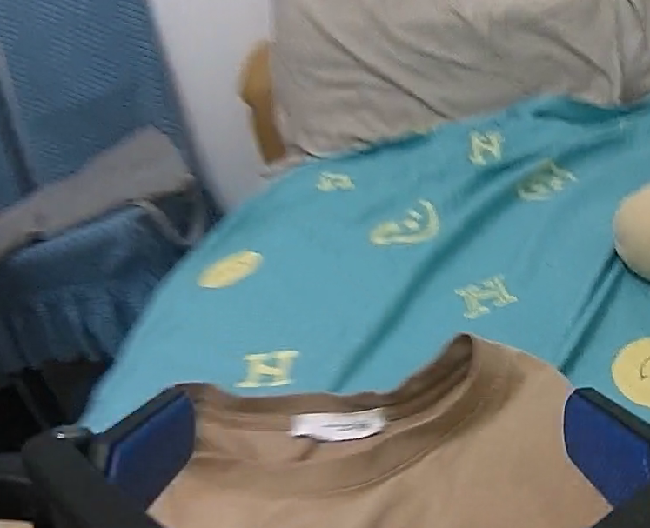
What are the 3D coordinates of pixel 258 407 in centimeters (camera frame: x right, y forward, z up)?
(-4.6, 43.1, -9.7)

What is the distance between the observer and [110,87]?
1256 millimetres

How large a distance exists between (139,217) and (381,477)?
2.401ft

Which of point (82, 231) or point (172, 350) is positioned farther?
point (82, 231)

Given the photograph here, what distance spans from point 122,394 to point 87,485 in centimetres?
51.1

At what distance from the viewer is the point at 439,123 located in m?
0.918

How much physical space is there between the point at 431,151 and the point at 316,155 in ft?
0.615

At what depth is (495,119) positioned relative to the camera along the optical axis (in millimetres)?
860

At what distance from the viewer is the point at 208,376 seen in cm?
53.9

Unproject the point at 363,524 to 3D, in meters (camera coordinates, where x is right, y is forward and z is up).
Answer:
(0.017, 0.307, -0.131)

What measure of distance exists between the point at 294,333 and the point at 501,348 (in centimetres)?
23.0

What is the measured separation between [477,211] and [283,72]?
51.5 centimetres

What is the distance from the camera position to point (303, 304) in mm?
595

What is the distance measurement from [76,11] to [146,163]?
0.387 meters

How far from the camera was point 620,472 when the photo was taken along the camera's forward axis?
10.2cm

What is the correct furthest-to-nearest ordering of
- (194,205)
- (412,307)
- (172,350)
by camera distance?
(194,205) > (172,350) > (412,307)

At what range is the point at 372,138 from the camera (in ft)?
3.111

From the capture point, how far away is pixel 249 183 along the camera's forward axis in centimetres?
132.3

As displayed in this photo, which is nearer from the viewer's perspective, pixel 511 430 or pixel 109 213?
pixel 511 430

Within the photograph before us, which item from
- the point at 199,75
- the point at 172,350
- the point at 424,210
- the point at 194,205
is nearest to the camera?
the point at 172,350

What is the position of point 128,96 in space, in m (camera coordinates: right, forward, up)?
(-0.411, 1.265, 0.341)

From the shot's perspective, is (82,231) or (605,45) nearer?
(605,45)

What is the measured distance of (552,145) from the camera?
739 millimetres
